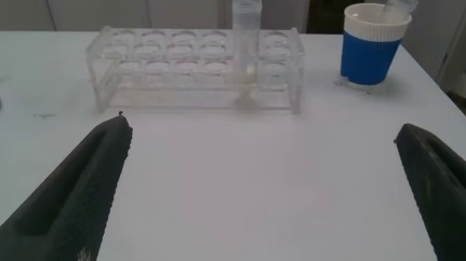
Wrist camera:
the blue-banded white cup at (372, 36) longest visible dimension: 0.102 meters
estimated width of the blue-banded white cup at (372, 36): 0.063 meters
